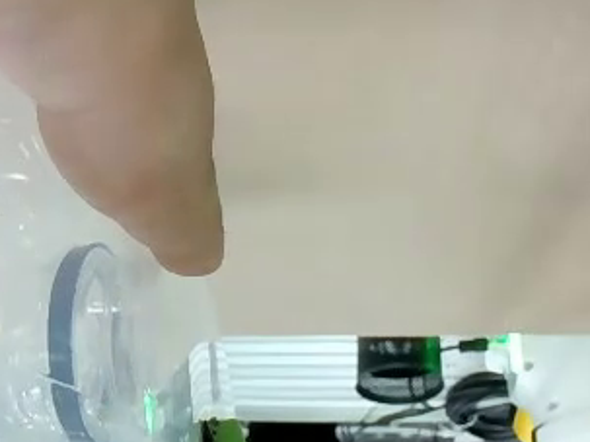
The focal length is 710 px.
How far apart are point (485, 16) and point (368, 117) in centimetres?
6.8

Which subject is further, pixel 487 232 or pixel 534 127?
pixel 487 232

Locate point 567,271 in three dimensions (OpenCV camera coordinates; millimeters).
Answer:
(156, 25, 383)

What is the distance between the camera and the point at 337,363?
0.794m

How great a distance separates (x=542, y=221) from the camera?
13.72 inches

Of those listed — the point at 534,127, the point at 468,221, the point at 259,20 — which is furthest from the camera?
the point at 468,221

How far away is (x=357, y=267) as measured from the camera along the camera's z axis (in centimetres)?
38.7

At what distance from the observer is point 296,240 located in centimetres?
36.7

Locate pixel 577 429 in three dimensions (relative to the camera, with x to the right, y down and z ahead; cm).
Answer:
(22.5, 15.5, 50.9)

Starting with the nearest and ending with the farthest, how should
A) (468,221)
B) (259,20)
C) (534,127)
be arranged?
(259,20)
(534,127)
(468,221)

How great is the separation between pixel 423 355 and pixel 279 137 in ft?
1.169

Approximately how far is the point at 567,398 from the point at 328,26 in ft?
1.322

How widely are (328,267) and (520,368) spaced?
28.3 cm

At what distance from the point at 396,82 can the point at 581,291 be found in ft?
0.653

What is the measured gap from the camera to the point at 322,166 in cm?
32.1

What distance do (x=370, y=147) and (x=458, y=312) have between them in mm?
156

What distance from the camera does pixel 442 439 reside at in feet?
3.111

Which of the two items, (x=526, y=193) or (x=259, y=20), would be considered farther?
(x=526, y=193)

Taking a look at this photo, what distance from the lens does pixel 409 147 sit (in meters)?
0.309

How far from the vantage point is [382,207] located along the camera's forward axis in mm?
344

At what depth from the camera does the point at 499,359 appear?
0.677 m

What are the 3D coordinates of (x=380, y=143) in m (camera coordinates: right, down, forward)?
(0.038, -0.034, 0.308)
